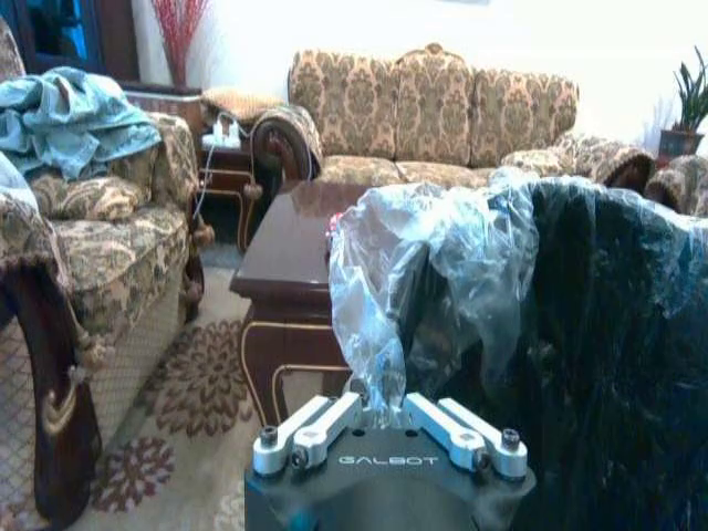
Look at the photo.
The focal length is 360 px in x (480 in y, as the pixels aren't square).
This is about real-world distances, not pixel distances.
The distance separating the point at column 228, row 447 and the point at column 678, row 90 is roughly 3.7 metres.
The distance separating the point at column 139, row 37 and the point at column 180, row 412 is roughly 2.3 metres.
The distance separating the point at column 113, row 29 and the point at column 667, row 106 is roughly 4.1 metres.
Of the two, the point at column 180, row 412 and the point at column 678, row 90, the farther is the point at column 678, row 90.
